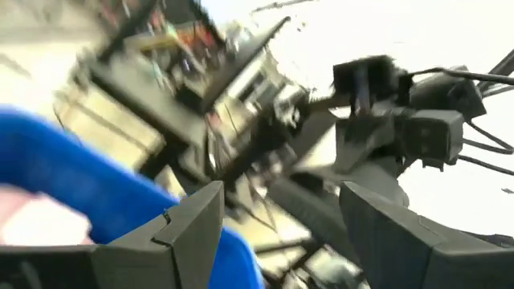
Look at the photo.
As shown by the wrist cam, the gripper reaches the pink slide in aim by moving down.
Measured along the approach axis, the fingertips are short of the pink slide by 17.8cm.
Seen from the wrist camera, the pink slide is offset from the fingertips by 29.0cm to the left.
